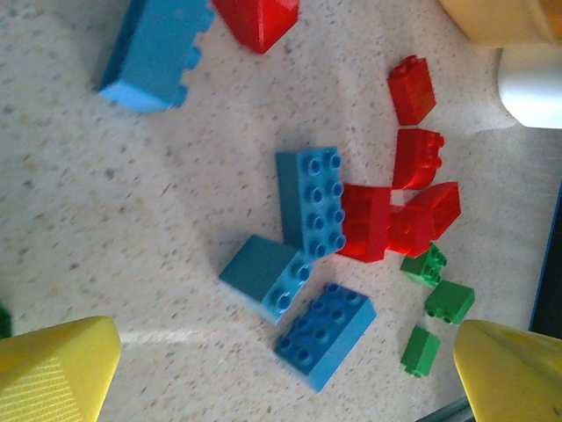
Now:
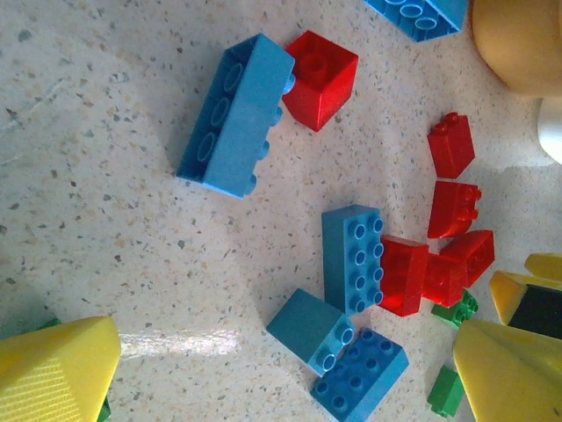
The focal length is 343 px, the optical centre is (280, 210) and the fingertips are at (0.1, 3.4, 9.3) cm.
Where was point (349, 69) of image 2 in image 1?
out of view
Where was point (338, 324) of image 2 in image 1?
[294, 262]
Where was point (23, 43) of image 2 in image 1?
out of view
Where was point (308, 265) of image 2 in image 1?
[263, 209]
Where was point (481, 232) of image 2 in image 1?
[446, 184]
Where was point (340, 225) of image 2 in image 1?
[294, 161]
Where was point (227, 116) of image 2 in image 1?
[146, 1]
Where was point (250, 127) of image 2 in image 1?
[174, 22]
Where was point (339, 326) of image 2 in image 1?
[295, 264]
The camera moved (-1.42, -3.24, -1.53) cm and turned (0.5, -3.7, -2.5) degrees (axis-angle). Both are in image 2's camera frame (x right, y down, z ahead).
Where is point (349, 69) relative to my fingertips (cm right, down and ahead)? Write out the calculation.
In image 1: out of view, so can't triangulate
Depth by eye ≈ 16.5 cm
Right of the camera = (x - centre x) × depth / focal length = (349 - 280) × 16.5 / 343 = 3.3 cm
Down from the camera = (y - centre y) × depth / focal length = (69 - 210) × 16.5 / 343 = -6.8 cm
From the fingertips = (right, down, depth) - fingertips = (3.3, -6.8, 16.5) - (0.1, 3.4, 9.3) = (3.2, -10.2, 7.2) cm
Is that point where the fingertips would close? no
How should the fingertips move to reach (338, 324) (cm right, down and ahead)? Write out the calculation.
In image 1: (294, 262)
Lens distortion: small
Corrected for the turn = (294, 262) rotated by (-0.5, 3.7, 2.5) degrees = (314, 266)
Parallax in y = 266 - 324 = -58 px
Pixels from centre = 266 - 210 = 56 px
Depth = (focal length × move down - pixels from centre × move ahead) / parallax = (343 × (-3.24) - 56 × (-1.53)) / (-58) = (-1111.32 - (-85.68)) / (-58) = -1025.64 / (-58) = 17.7 cm
Right of the camera = (x - centre x) × depth / focal length = (338 - 280) × 17.7 / 343 = 3.0 cm
Down from the camera = (y - centre y) × depth / focal length = (324 - 210) × 17.7 / 343 = 5.9 cm
From the fingertips = (right, down, depth) - fingertips = (3.0, 5.9, 17.7) - (0.1, 3.4, 9.3) = (2.9, 2.5, 8.4) cm
Is that point where the fingertips would close? no
